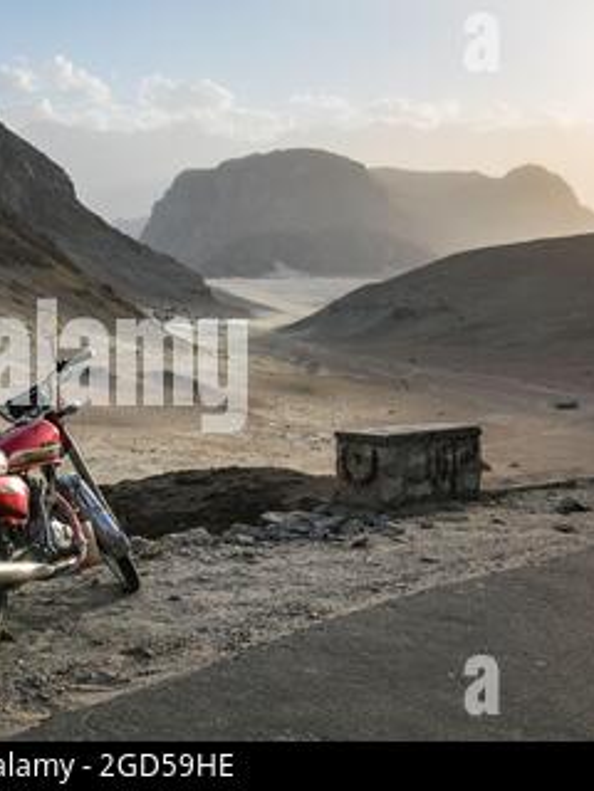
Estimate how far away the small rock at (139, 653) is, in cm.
652.0
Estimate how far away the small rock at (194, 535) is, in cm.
985.9
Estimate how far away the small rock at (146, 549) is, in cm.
946.1
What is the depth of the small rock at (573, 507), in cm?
1117.2
